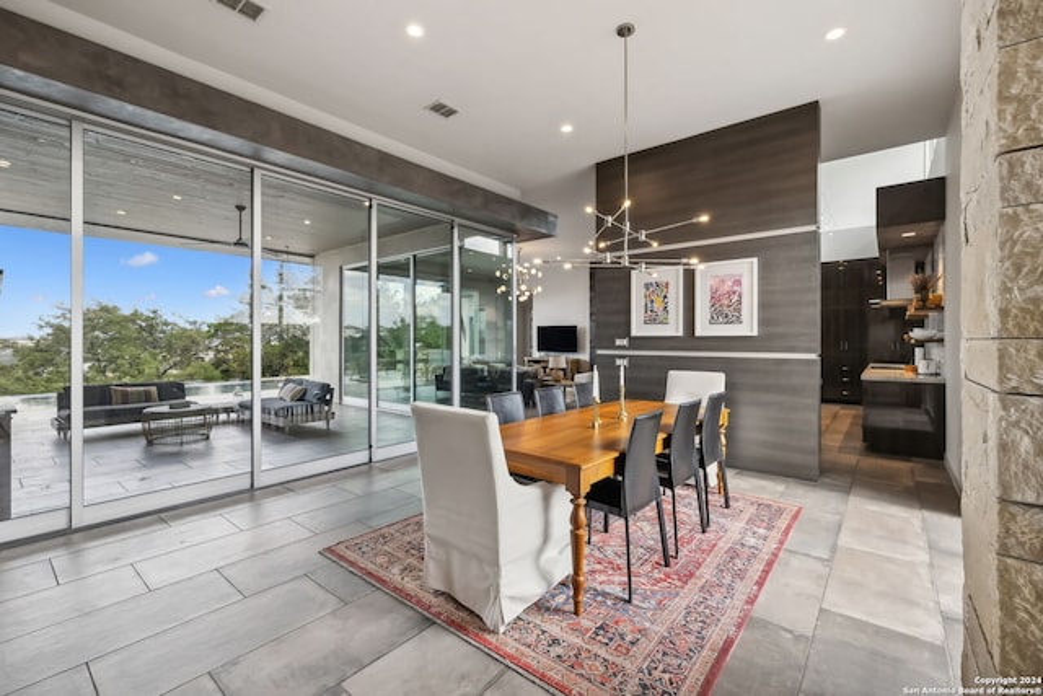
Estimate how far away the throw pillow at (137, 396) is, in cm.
343.2
